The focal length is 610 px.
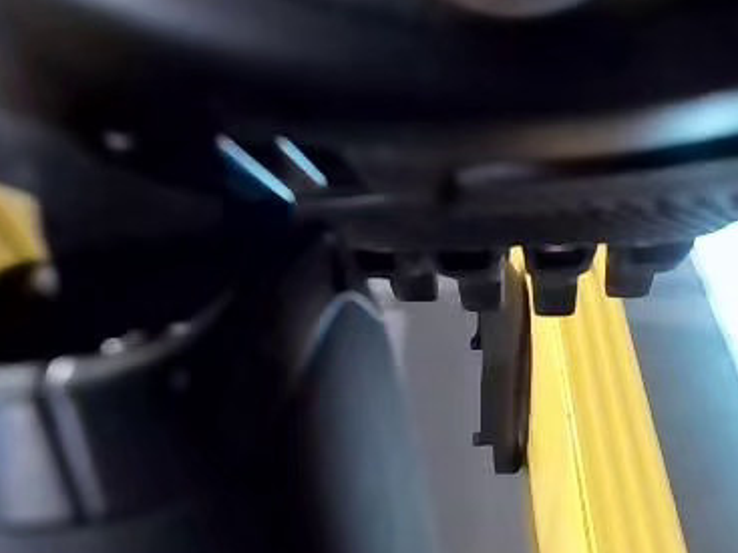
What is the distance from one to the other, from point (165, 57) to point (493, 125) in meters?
0.03

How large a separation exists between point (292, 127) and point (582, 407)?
0.28 m

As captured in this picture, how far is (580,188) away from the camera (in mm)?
59

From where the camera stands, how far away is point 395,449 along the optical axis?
6.8 cm

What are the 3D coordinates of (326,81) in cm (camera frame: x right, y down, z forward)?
(-0.3, -1.5, 5.1)

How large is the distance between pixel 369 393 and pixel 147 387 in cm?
2.5

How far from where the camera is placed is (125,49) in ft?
0.17

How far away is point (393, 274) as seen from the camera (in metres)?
0.11

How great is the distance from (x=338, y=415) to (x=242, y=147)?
2.6 cm

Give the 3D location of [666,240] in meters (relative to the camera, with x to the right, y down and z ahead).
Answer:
(0.040, -0.005, 0.077)

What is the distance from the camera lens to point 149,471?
0.05 meters

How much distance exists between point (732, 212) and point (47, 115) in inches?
2.70

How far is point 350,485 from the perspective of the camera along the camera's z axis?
0.06 meters

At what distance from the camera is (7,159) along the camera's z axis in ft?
0.20

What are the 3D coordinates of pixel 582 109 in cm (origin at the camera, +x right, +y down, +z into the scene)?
(1.8, -1.4, 5.0)

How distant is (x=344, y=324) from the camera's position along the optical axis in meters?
0.06

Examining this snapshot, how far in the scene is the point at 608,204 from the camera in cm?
6.2
